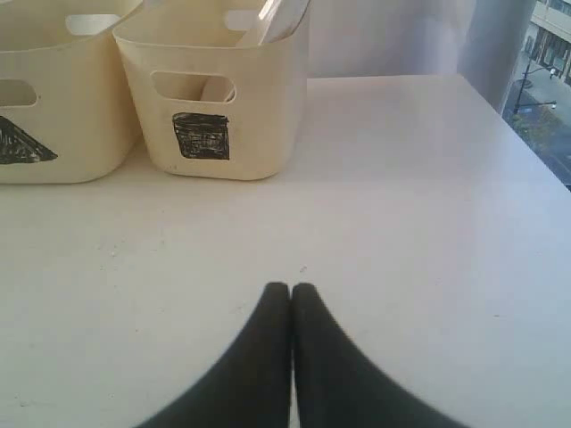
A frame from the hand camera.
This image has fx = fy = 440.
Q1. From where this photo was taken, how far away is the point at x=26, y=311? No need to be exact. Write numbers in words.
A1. Thirty-four centimetres

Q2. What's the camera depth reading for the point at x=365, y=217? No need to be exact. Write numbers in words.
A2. Forty-two centimetres

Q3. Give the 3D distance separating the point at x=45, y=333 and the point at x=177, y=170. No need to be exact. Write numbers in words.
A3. Twenty-one centimetres

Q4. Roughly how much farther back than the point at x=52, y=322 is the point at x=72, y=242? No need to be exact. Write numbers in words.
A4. Seven centimetres

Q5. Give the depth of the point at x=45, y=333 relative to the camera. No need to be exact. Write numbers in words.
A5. Thirty-two centimetres

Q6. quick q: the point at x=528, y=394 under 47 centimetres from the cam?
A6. Yep

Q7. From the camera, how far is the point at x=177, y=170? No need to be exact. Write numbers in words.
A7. Forty-eight centimetres

